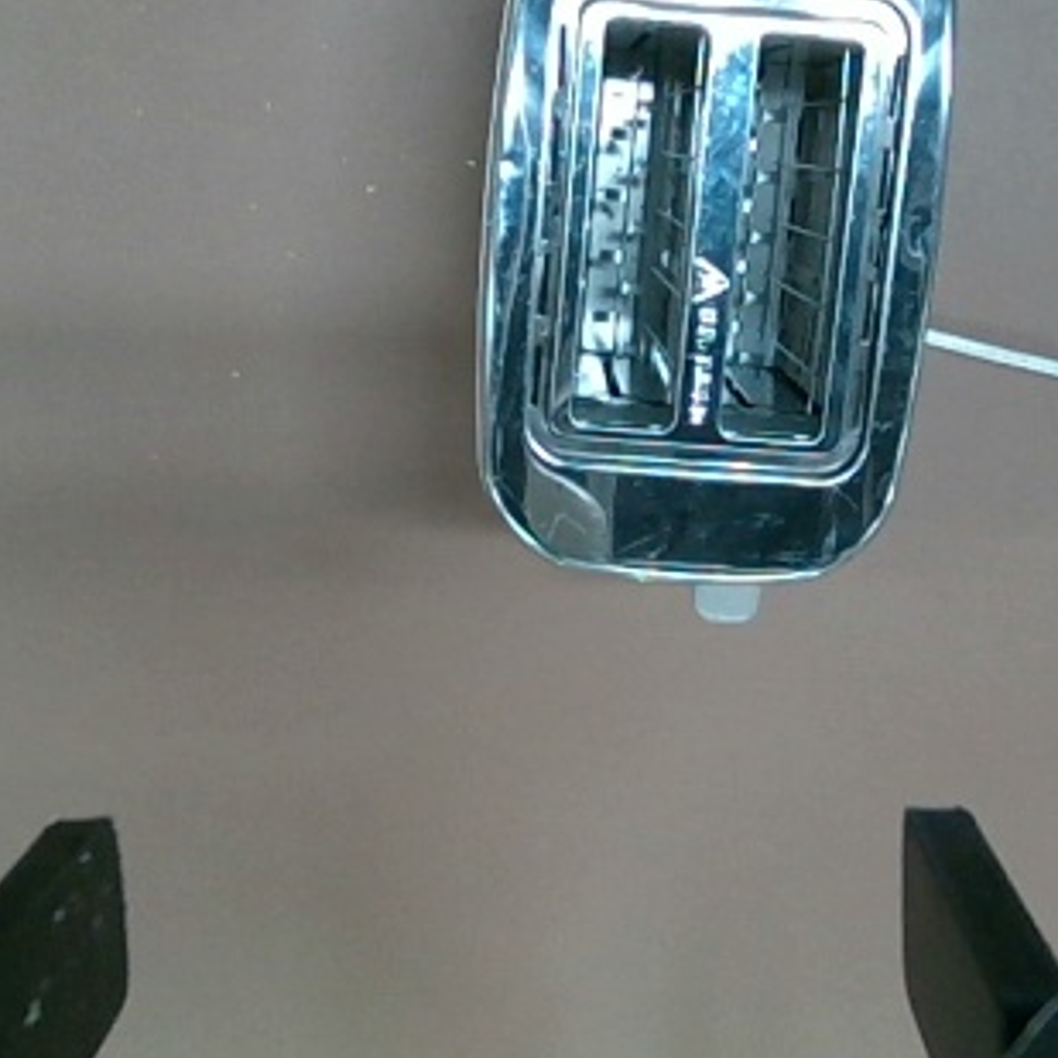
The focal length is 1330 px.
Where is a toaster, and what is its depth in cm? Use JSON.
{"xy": [720, 309], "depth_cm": 45.3}
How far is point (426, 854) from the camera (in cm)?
67.9
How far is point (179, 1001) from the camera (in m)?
0.686
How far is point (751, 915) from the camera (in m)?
0.692
